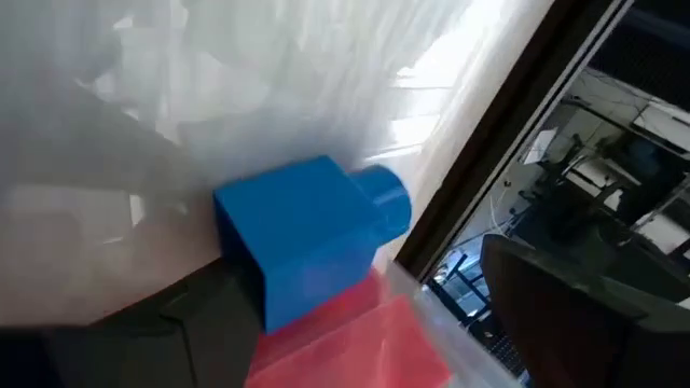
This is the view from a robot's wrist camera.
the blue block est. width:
43 mm
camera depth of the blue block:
97 mm
